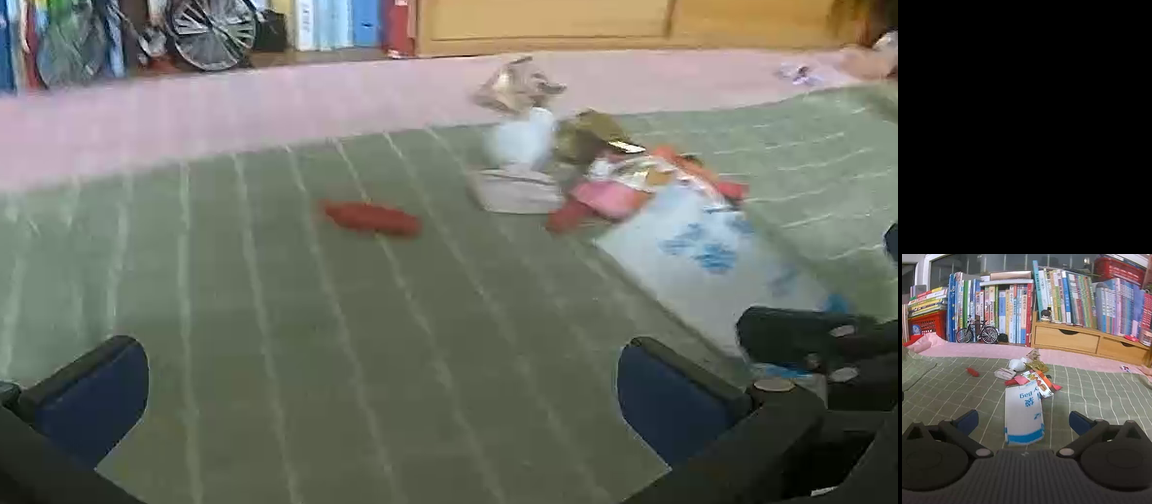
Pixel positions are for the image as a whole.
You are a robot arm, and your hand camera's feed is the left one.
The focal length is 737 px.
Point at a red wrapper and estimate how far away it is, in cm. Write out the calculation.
Pixel: (371, 217)
Edge pixels: (322, 212), (421, 225)
Size in the image = √((421 - 322)² + (225 - 212)²) = 100 px
Physical size ≈ 4.7 cm
Depth = focal length × physical size / size in the image = 737 × 4.7 / 100 = 34.6 cm
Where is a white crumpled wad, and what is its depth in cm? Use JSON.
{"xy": [520, 140], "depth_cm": 38.4}
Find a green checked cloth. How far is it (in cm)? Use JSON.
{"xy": [297, 332], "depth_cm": 27.4}
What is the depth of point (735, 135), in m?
0.452
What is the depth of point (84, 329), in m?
0.266
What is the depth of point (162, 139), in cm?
42.0
